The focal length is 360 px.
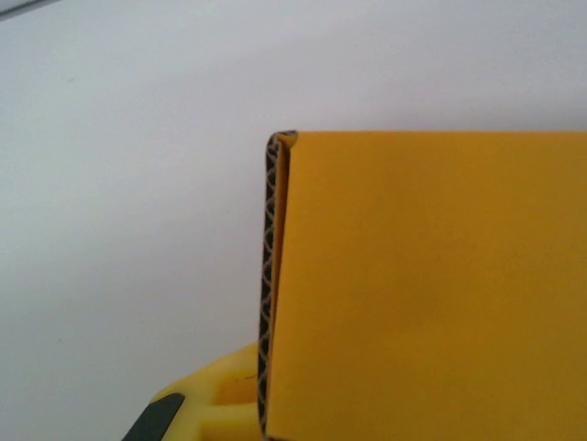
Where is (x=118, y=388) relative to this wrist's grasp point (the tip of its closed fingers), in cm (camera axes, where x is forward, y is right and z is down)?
(6.0, -7.6, 3.7)

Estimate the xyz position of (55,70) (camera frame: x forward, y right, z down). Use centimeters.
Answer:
(24.4, -16.1, -10.3)

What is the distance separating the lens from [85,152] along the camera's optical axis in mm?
209

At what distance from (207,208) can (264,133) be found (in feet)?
0.160

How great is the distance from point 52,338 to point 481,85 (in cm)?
23.8

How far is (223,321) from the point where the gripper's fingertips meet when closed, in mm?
70

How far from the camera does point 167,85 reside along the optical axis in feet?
0.709

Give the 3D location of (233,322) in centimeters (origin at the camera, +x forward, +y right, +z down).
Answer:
(15.4, -2.4, 4.3)

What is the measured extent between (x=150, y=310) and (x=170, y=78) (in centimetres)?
13.9

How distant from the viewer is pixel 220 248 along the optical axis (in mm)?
168

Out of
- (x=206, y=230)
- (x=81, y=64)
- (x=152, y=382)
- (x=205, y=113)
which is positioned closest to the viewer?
(x=152, y=382)

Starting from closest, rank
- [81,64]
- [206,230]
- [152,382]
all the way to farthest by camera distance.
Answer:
[152,382] < [206,230] < [81,64]

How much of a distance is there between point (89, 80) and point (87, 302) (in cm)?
14.9

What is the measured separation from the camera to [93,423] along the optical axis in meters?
0.150

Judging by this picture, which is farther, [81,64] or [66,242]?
[81,64]

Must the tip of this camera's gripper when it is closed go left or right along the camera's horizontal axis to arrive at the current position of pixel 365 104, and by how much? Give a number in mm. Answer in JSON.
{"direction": "right", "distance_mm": 36}

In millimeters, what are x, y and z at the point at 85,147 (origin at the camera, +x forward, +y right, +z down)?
(211, -121, -43)

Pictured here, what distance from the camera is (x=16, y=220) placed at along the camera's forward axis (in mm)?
201

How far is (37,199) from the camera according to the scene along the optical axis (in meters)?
0.203

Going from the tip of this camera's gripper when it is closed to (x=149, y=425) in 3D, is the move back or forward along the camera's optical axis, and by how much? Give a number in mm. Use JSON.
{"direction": "back", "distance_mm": 37}

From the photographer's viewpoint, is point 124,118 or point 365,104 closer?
point 365,104

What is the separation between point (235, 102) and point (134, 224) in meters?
0.085

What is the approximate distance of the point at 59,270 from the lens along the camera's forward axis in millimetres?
182

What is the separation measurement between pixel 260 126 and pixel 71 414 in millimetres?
159

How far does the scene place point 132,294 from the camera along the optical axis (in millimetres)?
169

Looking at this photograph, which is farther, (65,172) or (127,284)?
(65,172)

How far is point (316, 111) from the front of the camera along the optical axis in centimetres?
18.6
